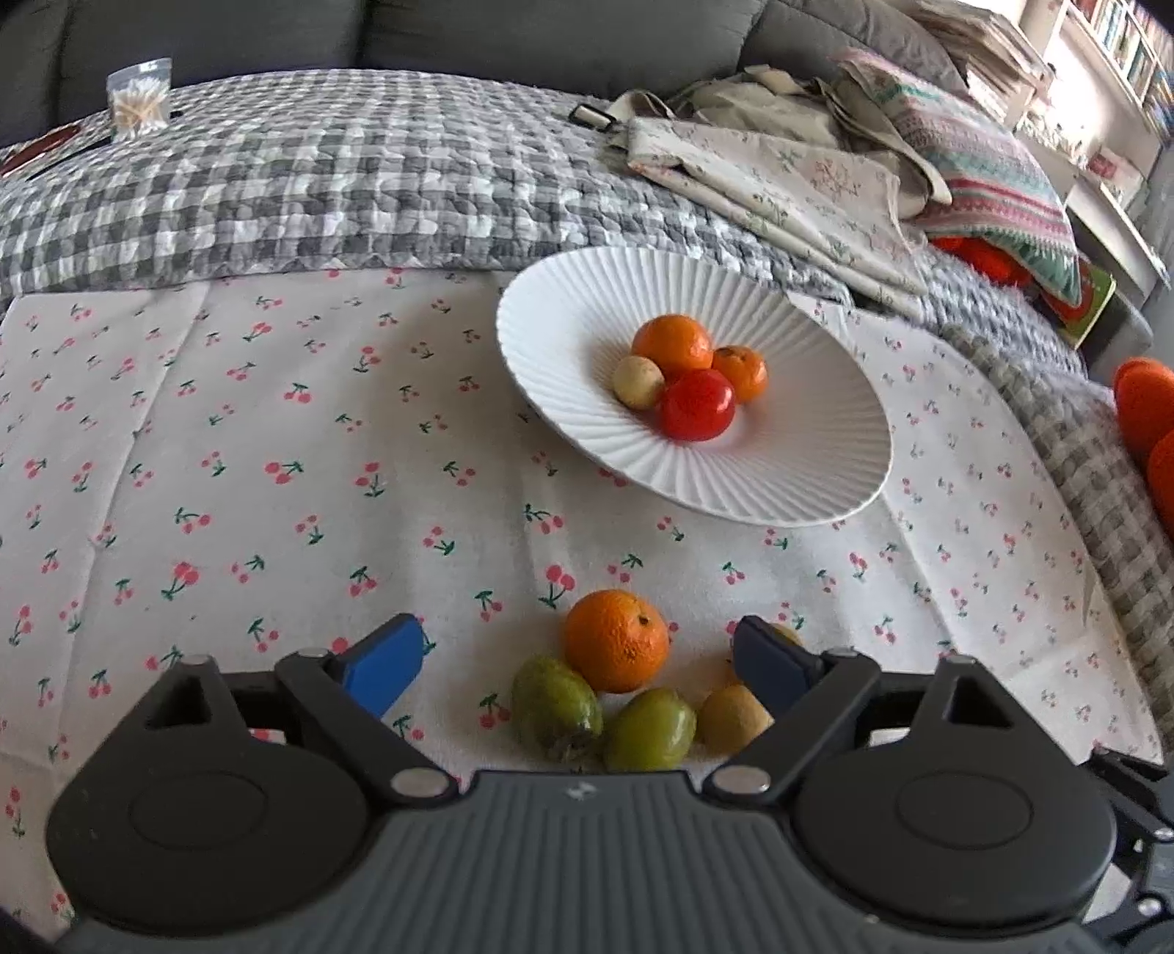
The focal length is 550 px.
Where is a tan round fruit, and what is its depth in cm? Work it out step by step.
Pixel: (637, 382)
Endpoints: (614, 371), (660, 394)
Size in pixels = √((660 - 614)² + (394 - 371)²) = 51 px
Real size ≈ 2.5 cm
Depth = focal length × real size / size in pixels = 550 × 2.5 / 51 = 27.0 cm
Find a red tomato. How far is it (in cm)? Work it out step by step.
Pixel: (698, 405)
Endpoints: (698, 370), (698, 440)
Size in pixels = 440 - 370 = 70 px
Real size ≈ 3.4 cm
Depth = focal length × real size / size in pixels = 550 × 3.4 / 70 = 26.7 cm
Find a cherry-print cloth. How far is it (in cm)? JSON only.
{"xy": [246, 472], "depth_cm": 20.9}
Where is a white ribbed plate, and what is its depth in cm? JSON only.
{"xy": [805, 455], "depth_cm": 26.4}
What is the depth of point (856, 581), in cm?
24.2
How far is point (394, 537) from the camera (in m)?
0.20
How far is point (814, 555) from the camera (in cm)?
24.5
